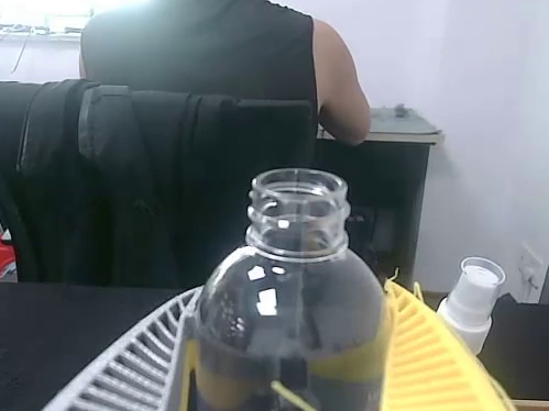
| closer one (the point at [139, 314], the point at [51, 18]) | point at [139, 314] |
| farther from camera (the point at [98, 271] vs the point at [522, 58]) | point at [522, 58] |
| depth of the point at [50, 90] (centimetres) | 66.7 |
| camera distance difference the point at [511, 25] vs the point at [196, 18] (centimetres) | 90.4 |
